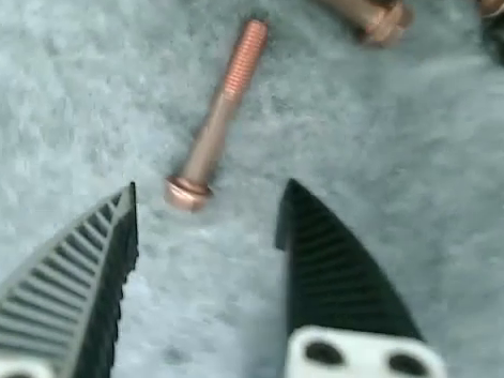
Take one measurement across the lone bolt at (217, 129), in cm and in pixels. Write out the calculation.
Actual span ≈ 7.5 cm
Opposite edges: (179, 207), (267, 28)
Apparent span = √((267 − 179)² + (207 − 28)²) = 199 px
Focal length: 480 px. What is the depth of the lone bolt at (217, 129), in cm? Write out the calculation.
Depth = focal length × actual span ÷ apparent span = 480 × 7.5 ÷ 199 = 18.1 cm
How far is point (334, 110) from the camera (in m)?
0.182
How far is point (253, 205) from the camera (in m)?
0.195
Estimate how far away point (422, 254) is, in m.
0.195
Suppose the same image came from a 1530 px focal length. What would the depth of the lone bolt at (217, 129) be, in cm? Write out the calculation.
Depth = focal length × actual span ÷ apparent span = 1530 × 7.5 ÷ 199 = 57.7 cm
